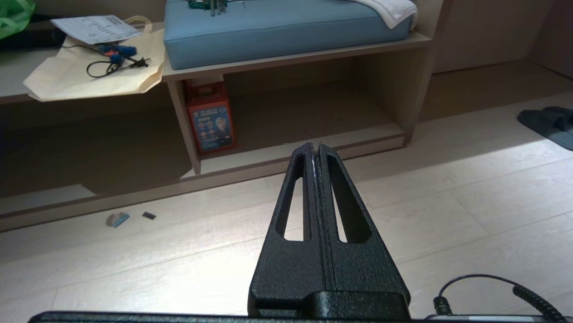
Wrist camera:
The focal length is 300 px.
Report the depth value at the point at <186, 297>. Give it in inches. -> 29 inches.
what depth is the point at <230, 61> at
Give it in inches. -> 32 inches.
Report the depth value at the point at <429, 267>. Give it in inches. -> 31 inches.
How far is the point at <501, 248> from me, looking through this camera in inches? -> 33 inches.
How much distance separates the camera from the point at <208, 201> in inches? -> 39 inches.
